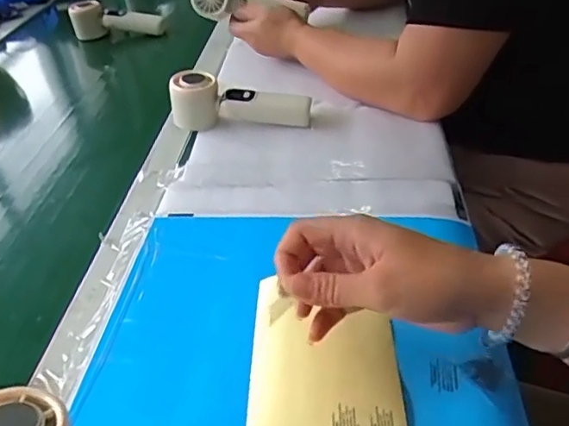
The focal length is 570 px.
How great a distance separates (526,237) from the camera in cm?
82.6

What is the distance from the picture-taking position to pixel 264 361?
370 millimetres

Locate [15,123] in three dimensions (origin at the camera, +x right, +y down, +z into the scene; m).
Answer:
(-0.622, -0.207, 1.298)

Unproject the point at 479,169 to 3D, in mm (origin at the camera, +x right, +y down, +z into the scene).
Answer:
(269, -60, 787)

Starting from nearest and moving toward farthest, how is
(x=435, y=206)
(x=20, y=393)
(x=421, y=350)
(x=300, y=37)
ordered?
(x=20, y=393) < (x=421, y=350) < (x=435, y=206) < (x=300, y=37)

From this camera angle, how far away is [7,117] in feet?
4.208

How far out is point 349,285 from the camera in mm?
328

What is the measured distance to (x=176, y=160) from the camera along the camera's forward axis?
0.637 m

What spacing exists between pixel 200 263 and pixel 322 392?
17.3 centimetres

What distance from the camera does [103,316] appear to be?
45.0cm

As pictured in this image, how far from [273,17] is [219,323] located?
0.482 m

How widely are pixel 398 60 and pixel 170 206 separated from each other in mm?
302

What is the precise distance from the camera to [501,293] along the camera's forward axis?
314 millimetres

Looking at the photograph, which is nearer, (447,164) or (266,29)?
(447,164)

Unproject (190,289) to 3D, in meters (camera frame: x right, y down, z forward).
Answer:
(-0.077, 0.062, 0.461)

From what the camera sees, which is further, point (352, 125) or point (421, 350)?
point (352, 125)

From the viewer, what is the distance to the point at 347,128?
0.655 meters

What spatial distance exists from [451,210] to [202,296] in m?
0.239

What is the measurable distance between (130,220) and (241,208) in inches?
4.39

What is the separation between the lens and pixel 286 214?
53.2cm

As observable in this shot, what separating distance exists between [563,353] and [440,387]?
3.09 inches

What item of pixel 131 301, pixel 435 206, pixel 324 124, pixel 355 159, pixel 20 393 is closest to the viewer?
pixel 20 393

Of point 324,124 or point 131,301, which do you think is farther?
point 324,124
